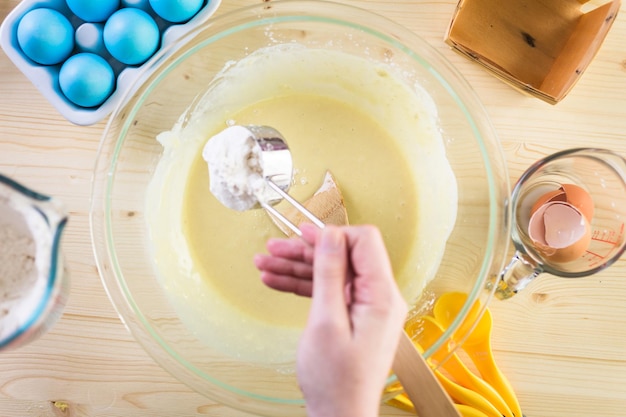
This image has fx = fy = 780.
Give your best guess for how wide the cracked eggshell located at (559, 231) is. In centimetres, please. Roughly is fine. 5
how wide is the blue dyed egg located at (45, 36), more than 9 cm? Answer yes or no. no
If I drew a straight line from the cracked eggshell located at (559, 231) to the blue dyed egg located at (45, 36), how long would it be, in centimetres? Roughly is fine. 38
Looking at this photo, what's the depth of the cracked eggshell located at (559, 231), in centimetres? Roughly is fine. 56
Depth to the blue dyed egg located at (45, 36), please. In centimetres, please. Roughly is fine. 54
